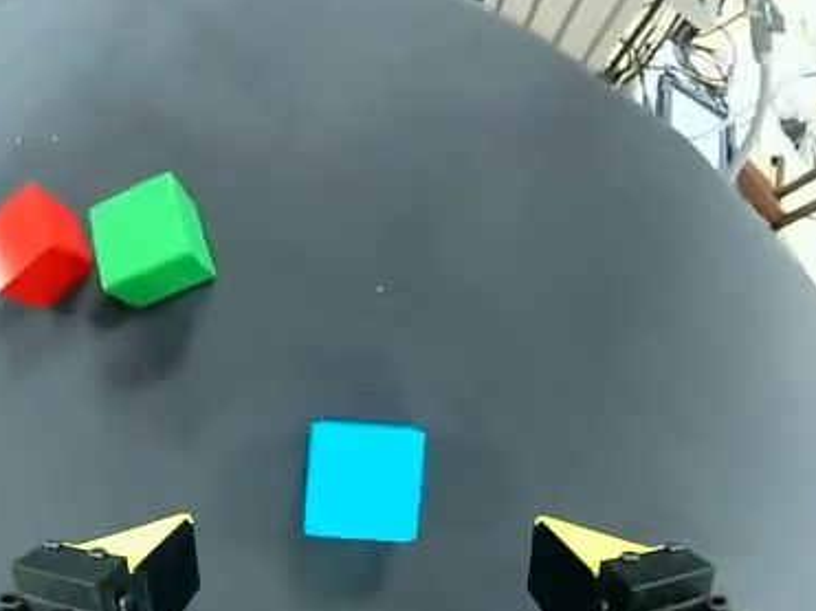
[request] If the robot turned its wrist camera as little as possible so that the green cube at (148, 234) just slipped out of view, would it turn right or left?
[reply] right
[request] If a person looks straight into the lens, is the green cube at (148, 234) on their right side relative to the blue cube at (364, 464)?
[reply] yes
